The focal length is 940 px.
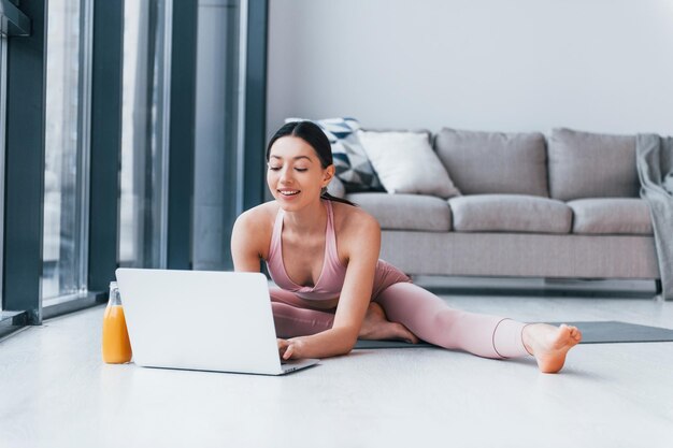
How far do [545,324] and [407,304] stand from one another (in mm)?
529

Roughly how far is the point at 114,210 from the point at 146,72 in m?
0.88

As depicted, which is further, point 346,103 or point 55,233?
point 346,103

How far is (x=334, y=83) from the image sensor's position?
5.91 m

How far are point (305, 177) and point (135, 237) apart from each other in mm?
2125

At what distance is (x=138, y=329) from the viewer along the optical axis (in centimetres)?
204

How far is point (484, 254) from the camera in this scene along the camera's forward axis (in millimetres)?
4645

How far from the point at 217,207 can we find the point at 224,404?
11.5ft

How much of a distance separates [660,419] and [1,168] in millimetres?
1938

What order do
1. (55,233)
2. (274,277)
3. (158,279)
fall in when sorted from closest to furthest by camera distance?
(158,279)
(274,277)
(55,233)

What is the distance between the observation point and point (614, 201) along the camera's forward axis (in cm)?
478

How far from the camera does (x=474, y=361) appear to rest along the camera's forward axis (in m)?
2.25

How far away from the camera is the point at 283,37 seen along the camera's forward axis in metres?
5.89

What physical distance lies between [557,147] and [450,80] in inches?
34.5

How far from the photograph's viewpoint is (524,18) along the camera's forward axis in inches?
235

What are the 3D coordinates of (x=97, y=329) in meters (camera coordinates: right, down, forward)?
(-0.72, 0.32, 2.83)

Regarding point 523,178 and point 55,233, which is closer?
point 55,233

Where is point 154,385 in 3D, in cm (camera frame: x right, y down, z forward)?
(-36, 32, 185)

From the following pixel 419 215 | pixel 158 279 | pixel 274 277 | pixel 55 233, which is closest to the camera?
pixel 158 279

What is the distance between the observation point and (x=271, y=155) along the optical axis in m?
2.23

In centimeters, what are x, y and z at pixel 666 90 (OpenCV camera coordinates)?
(210, -85, 600)

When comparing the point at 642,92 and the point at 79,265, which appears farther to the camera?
the point at 642,92

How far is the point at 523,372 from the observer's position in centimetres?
209
